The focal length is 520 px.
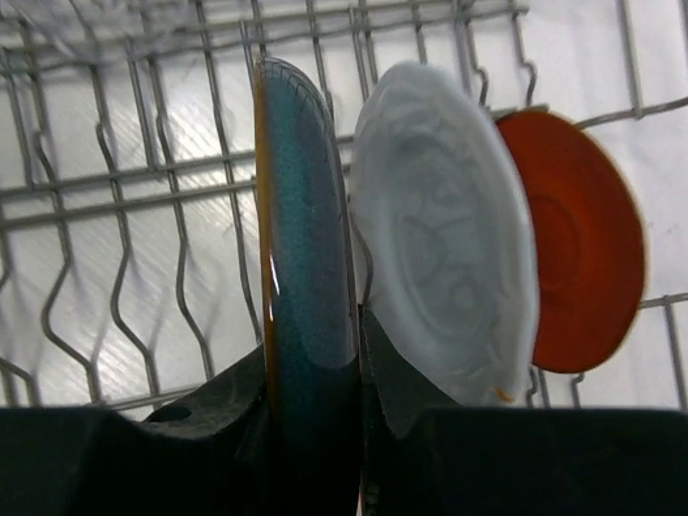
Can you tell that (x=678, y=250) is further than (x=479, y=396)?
Yes

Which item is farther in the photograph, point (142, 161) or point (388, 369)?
point (142, 161)

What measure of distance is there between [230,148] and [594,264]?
0.608 feet

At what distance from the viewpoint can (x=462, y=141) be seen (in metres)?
0.16

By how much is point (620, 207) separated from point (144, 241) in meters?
0.22

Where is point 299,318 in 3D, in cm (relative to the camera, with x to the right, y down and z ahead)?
(-0.7, 1.0, 8.7)

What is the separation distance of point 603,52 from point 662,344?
0.18m

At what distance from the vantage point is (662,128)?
1.025 feet

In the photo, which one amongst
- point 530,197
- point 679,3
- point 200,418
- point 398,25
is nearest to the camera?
point 200,418

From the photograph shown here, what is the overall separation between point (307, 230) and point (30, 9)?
240mm

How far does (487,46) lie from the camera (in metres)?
0.29

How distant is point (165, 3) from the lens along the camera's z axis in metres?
0.27

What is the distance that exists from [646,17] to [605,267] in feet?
0.66

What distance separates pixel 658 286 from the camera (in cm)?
31.1

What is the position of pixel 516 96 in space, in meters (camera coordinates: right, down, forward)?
(0.100, -0.094, 0.295)

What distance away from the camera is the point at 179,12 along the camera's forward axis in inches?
10.50

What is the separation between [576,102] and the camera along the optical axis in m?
0.30

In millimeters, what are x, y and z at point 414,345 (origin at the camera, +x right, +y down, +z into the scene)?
(33, 41, 238)

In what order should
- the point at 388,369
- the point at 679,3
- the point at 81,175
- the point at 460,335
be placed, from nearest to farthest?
the point at 388,369, the point at 460,335, the point at 81,175, the point at 679,3

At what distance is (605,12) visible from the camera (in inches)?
12.04

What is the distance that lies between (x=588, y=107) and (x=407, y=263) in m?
0.16

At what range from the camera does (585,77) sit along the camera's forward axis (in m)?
0.30

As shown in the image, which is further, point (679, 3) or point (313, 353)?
point (679, 3)
